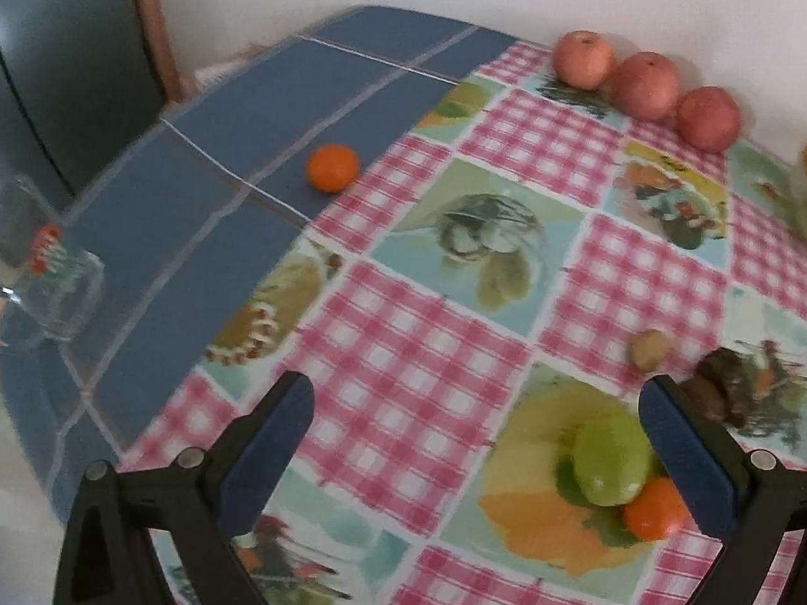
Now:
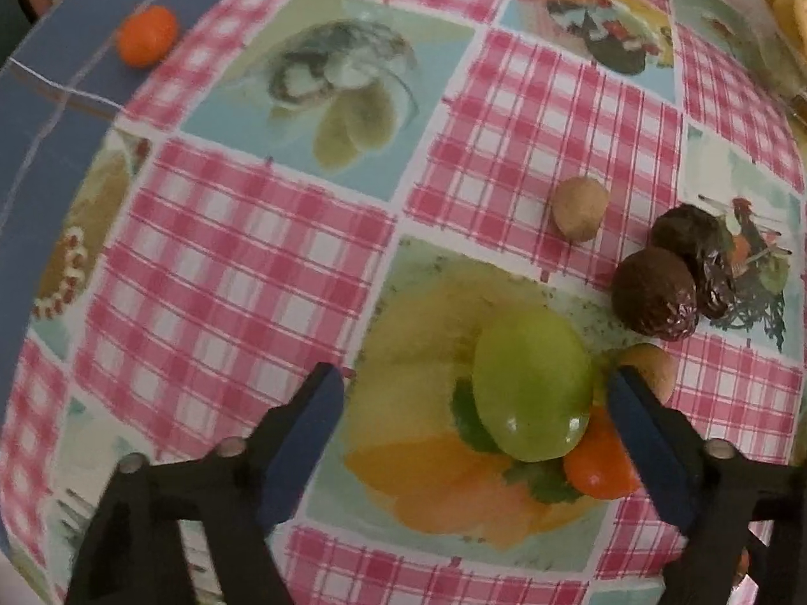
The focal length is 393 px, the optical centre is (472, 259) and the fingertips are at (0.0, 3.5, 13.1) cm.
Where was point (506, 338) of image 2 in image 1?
[598, 427]
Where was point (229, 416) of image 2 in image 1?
[396, 462]
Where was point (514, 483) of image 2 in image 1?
[589, 529]
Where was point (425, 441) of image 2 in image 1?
[535, 493]
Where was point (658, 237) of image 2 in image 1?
[699, 370]
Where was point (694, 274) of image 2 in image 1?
[723, 396]
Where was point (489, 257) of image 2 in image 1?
[588, 380]
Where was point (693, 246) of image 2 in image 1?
[722, 375]
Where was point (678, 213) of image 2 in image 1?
[716, 353]
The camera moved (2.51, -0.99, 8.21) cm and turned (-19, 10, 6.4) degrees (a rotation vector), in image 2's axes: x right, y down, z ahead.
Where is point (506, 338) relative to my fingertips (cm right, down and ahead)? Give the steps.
Match in image 1: (598, 427)
Lens distortion: too large to triangulate
Depth by eye: about 11.5 cm
Right of the camera = (x - centre x) * depth / focal length = (506 - 472) * 11.5 / 393 = 1.0 cm
Down from the camera = (y - centre y) * depth / focal length = (338 - 259) * 11.5 / 393 = 2.3 cm
Offset = (right, down, depth) - fingertips = (1.0, 2.3, 11.5) - (0.0, 3.5, 13.1) = (1.0, -1.2, -1.6) cm
Would closing now pinch that exact spot? maybe
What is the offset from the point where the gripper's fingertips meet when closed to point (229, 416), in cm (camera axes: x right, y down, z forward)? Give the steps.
Match in image 1: (396, 462)
Lens distortion: too large to triangulate
Depth by eye: about 11.5 cm
Right of the camera: about -8.9 cm
Down from the camera: about 5.8 cm
Offset = (right, down, depth) - fingertips = (-8.9, 5.8, 11.5) - (0.0, 3.5, 13.1) = (-8.9, 2.3, -1.6) cm
Would closing now pinch that exact spot? no
